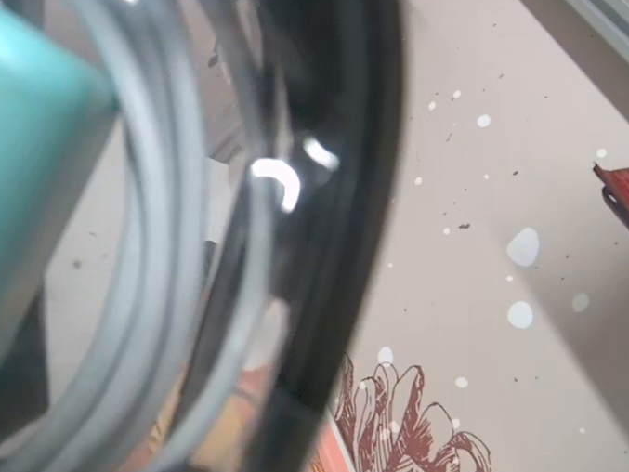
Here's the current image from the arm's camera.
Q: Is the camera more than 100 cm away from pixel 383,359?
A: No.
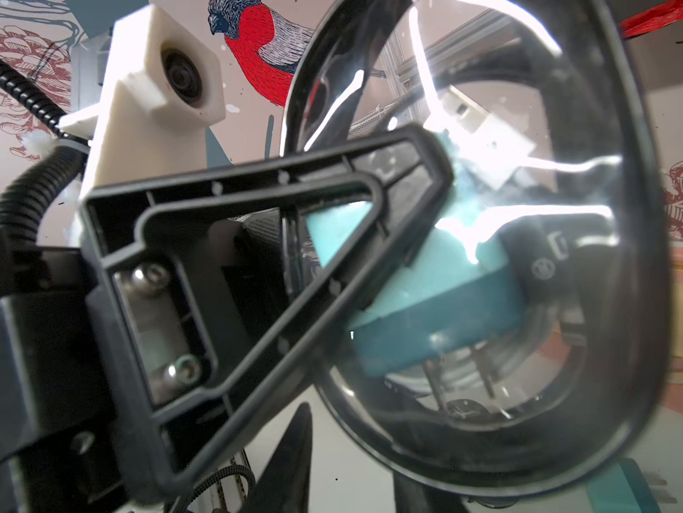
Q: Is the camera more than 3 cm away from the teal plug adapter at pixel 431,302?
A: Yes.
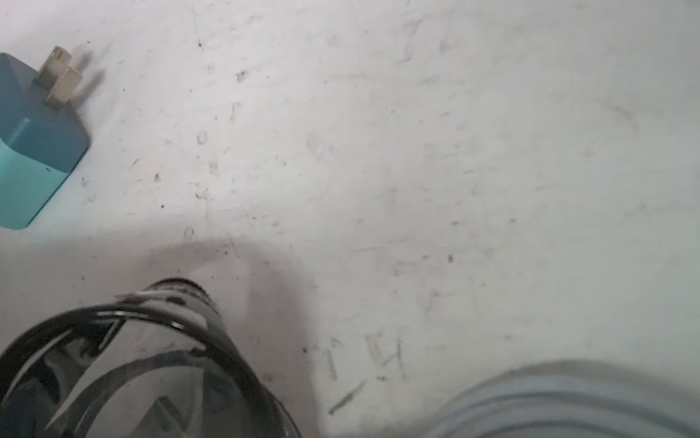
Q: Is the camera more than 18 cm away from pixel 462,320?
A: No.
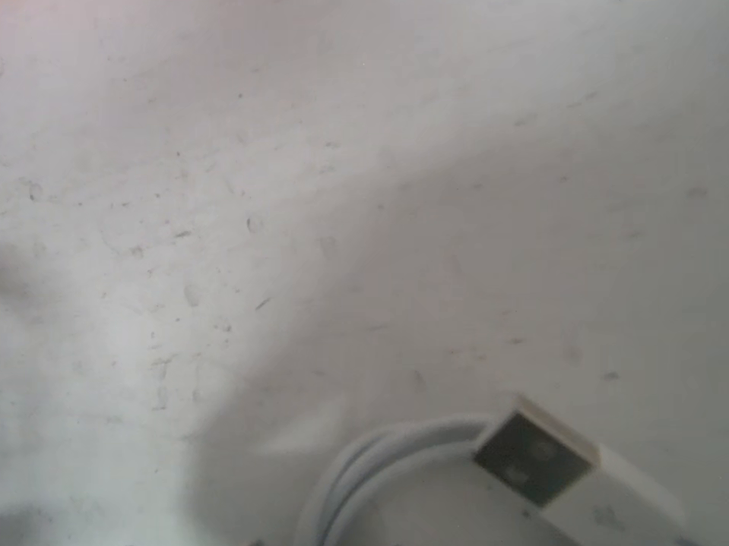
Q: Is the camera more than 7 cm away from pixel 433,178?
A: Yes.
